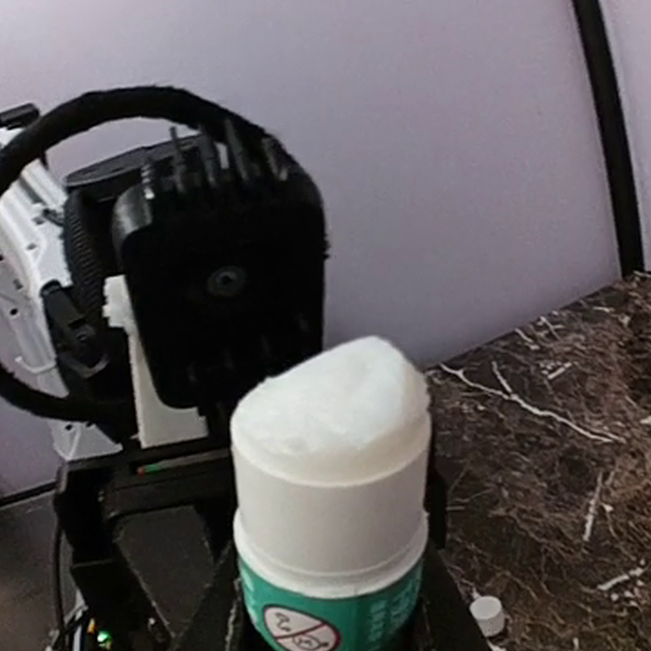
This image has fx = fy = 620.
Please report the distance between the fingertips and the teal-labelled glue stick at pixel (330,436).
5.1 cm.
